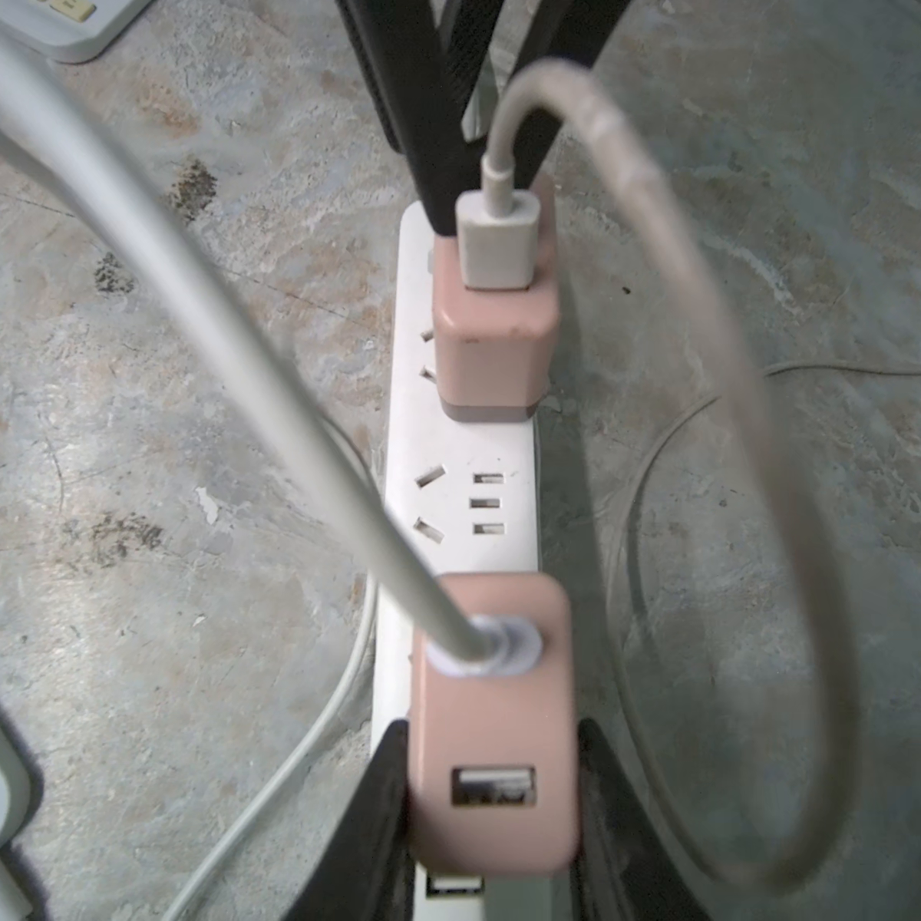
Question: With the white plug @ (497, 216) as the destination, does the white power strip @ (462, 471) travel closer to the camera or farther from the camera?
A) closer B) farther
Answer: A) closer

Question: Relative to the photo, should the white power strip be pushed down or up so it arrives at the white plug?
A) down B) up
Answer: B) up

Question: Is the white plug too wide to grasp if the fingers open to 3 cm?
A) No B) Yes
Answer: A) No

